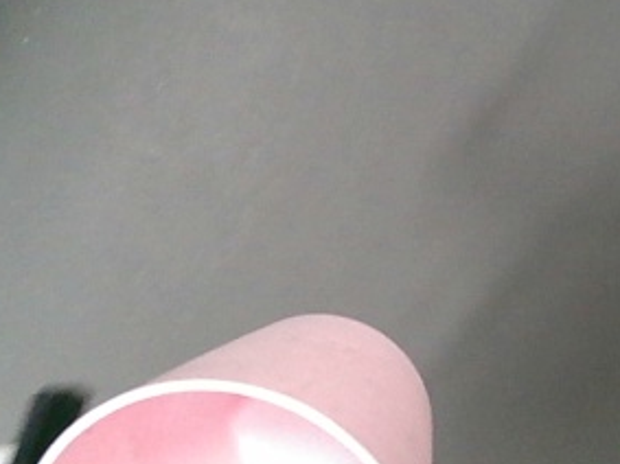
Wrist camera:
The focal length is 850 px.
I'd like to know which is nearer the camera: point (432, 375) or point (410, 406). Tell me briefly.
point (410, 406)

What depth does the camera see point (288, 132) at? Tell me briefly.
Maybe 578mm.

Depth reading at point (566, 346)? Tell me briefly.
Somewhere near 586mm.

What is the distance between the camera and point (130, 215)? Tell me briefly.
Around 629mm.

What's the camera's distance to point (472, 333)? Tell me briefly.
Around 599mm.

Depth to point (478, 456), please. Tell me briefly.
It's about 635mm away.

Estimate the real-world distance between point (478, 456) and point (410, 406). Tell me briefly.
Just about 487mm.

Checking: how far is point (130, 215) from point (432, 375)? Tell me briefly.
Around 245mm, point to point.

